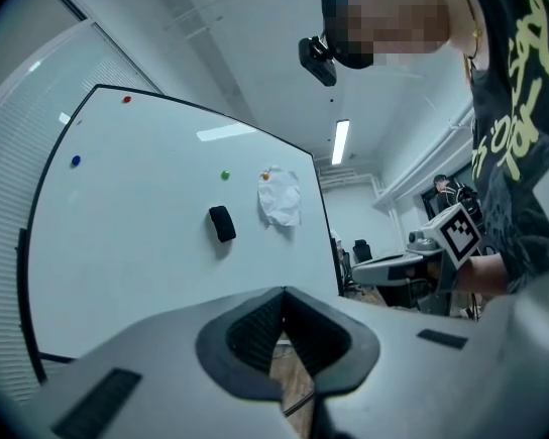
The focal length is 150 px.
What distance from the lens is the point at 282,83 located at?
1843mm

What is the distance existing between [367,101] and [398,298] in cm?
312.0

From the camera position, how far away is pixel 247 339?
0.07 metres

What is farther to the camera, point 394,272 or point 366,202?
point 366,202

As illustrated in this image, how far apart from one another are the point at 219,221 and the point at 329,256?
575 mm

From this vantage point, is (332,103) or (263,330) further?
(332,103)

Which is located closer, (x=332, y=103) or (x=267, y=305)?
(x=267, y=305)

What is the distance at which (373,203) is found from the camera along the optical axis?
3.14 m

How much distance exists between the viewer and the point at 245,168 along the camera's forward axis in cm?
57.7

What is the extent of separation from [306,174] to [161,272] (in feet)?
2.57

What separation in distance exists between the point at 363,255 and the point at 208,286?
130.34 inches

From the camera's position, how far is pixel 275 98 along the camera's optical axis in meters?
2.11

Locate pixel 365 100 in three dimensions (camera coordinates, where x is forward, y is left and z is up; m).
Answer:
(1.944, -1.550, 2.035)

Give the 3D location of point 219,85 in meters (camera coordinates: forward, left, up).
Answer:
(1.848, 0.882, 2.099)

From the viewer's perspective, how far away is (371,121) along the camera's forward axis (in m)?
2.34

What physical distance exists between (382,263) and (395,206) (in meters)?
3.72

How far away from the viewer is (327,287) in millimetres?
684

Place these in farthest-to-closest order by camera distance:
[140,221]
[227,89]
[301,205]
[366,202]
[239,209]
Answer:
[366,202] > [227,89] > [301,205] > [239,209] > [140,221]

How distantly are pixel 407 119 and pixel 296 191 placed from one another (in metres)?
3.15

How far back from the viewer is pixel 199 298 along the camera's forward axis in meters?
0.37

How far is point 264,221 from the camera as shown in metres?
0.57

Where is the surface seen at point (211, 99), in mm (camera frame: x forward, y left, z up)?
(1777, 929, 1735)

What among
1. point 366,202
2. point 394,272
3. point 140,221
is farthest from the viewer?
point 366,202
